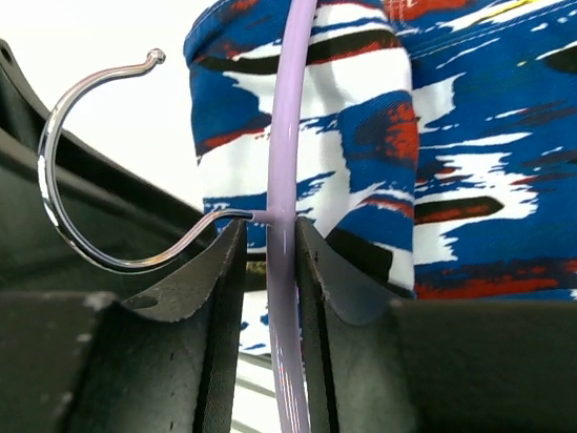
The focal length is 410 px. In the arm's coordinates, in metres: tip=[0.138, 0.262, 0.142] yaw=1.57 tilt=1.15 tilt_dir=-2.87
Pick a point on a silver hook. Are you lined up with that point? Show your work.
Silver hook: pixel (53, 199)
Going straight down, the gripper lands at: (270, 229)
Offset right in the image ≈ -0.038 m
Offset up in the image ≈ 0.006 m
Image right, in the arm's axes = (cos(yaw), sin(yaw)) = (cos(1.57), sin(1.57)) = (0.001, 1.000)
Image up, in the arm's axes = (-sin(yaw), cos(yaw)) = (-1.000, 0.001)
Move = offset right × image right + offset up × image up = -0.038 × (0.001, 1.000) + 0.006 × (-1.000, 0.001) = (-0.006, -0.038) m
Goal = tip + move = (0.138, 0.262) + (-0.006, -0.038) = (0.132, 0.224) m
Length of the move = √((-0.006)² + (-0.038)²) = 0.038 m
Lined up (within 0.02 m)? 0.038 ≥ 0.02, so no
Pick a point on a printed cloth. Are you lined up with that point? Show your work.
Printed cloth: pixel (494, 67)
Going straight down, the gripper lands at: (270, 229)
Offset right in the image ≈ 0.076 m
Offset up in the image ≈ 0.087 m
Image right, in the arm's axes = (cos(yaw), sin(yaw)) = (cos(1.57), sin(1.57)) = (0.001, 1.000)
Image up, in the arm's axes = (-sin(yaw), cos(yaw)) = (-1.000, 0.001)
Move = offset right × image right + offset up × image up = 0.076 × (0.001, 1.000) + 0.087 × (-1.000, 0.001) = (-0.087, 0.076) m
Goal = tip + move = (0.138, 0.262) + (-0.087, 0.076) = (0.051, 0.338) m
Length of the move = √((-0.087)² + 0.076²) = 0.116 m
Lined up (within 0.02 m)? 0.116 ≥ 0.02, so no
